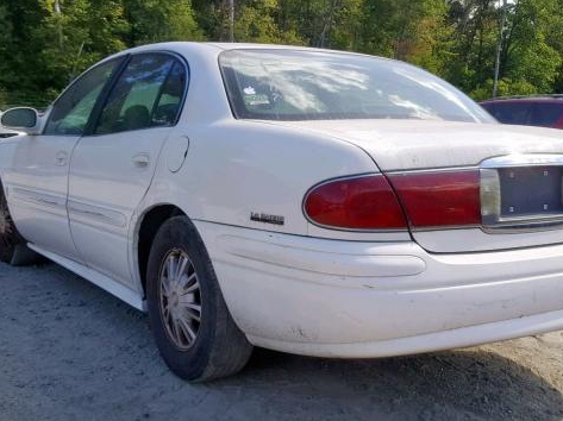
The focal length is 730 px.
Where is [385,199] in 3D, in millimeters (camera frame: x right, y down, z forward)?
(381, -42, 2665)

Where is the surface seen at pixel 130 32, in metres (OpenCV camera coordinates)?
(-9.20, -10.86, 44.99)

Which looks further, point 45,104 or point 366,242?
point 45,104

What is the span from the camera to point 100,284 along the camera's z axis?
4.23 m

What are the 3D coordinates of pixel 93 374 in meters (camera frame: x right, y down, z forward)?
(-0.92, 0.80, 3.63)

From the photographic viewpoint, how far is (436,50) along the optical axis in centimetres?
4873

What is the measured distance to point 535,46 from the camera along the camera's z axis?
4989 cm

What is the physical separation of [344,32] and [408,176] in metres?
46.7

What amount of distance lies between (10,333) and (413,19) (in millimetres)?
44862

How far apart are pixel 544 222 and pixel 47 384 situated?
2386 mm

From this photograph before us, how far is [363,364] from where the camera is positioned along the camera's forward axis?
3.66 m

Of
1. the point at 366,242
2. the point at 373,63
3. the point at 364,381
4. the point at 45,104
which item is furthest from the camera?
the point at 45,104

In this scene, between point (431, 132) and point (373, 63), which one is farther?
point (373, 63)

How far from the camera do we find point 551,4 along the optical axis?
5102cm

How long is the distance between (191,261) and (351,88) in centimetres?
121

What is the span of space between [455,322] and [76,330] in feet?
7.99

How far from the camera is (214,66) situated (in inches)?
143

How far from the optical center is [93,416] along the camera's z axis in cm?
315

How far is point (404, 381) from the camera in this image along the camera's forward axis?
3.44m

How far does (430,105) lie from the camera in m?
3.86

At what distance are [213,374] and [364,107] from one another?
4.79 feet

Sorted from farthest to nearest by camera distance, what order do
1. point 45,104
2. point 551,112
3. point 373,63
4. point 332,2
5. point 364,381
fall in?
point 332,2, point 45,104, point 551,112, point 373,63, point 364,381

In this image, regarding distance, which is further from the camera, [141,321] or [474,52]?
[474,52]
